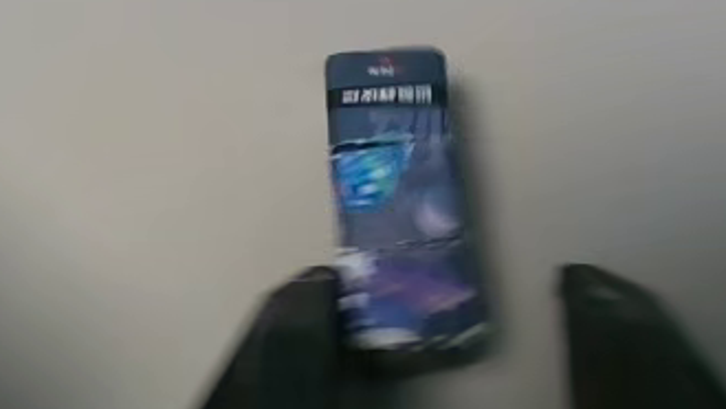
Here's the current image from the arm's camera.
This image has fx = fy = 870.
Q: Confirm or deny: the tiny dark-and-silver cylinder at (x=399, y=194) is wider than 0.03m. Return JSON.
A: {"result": false}
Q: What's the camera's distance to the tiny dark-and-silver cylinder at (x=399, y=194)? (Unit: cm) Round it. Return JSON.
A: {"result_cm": 10}
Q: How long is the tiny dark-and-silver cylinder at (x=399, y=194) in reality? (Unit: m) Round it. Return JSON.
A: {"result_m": 0.04}
